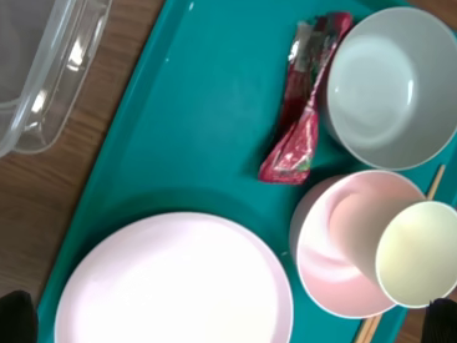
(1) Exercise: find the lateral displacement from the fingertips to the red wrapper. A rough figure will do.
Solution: Around 5 cm right.
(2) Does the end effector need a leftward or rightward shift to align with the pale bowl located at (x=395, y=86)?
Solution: Going by the photo, right.
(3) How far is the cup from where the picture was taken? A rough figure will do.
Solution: The depth is 28 cm.
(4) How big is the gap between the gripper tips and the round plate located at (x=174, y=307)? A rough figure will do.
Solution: Approximately 25 cm.
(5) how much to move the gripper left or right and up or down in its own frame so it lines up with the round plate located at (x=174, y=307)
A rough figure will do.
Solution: Shift 5 cm left and 17 cm down.
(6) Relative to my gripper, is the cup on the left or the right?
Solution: The answer is right.
